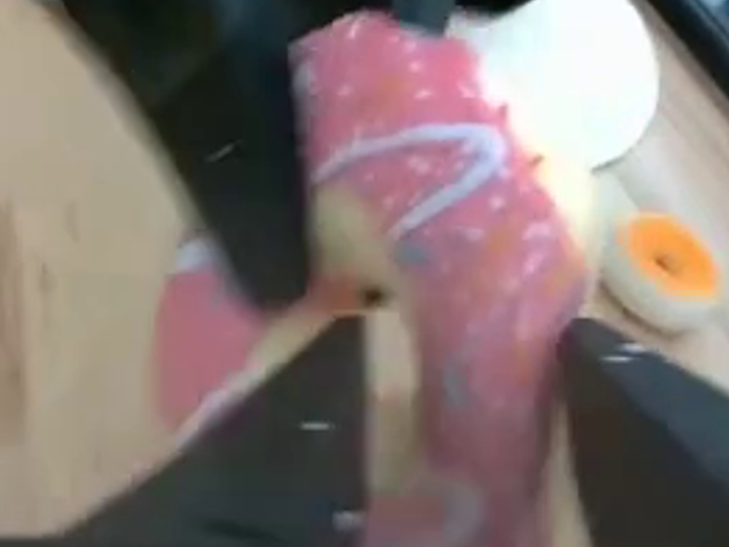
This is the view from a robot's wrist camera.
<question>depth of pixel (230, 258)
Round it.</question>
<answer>approximately 13 cm</answer>
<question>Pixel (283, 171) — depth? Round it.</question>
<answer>approximately 12 cm</answer>
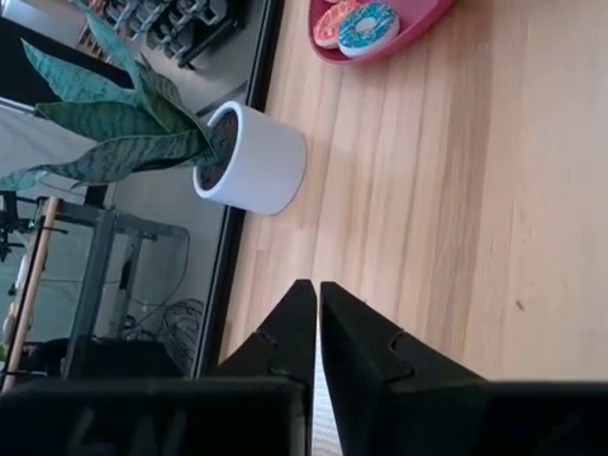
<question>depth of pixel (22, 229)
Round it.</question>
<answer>approximately 235 cm</answer>
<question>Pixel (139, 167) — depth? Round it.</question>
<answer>approximately 33 cm</answer>
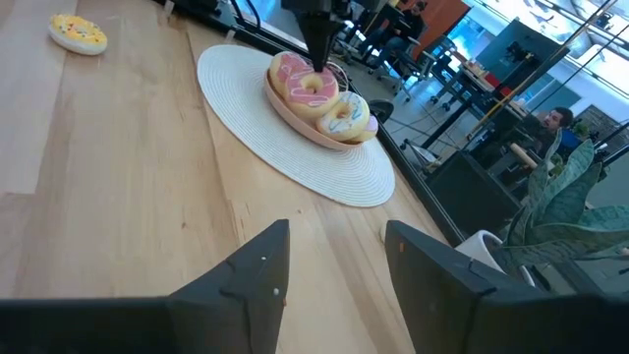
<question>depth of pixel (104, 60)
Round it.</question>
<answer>approximately 34 cm</answer>
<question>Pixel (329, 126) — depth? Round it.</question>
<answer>approximately 48 cm</answer>
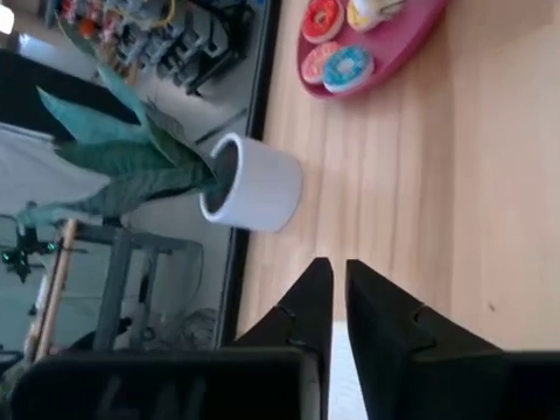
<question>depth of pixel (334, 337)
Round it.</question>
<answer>approximately 31 cm</answer>
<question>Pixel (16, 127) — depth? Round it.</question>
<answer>approximately 347 cm</answer>
